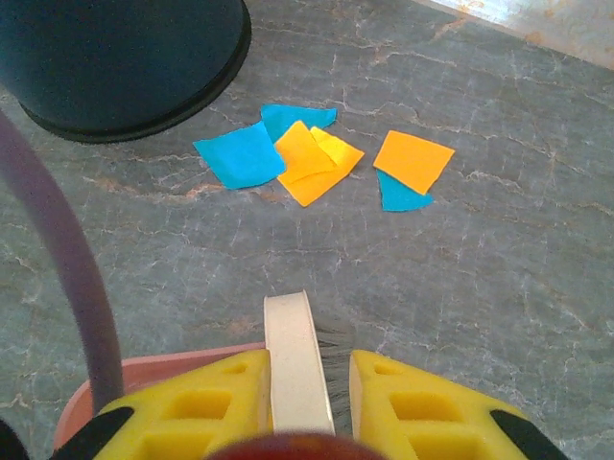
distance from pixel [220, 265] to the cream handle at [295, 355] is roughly 13.1 cm
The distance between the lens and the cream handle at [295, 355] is 15.8 cm.
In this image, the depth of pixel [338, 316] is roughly 25.2 cm.
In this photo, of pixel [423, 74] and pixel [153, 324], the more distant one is pixel [423, 74].
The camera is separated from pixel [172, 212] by 29.2 cm.
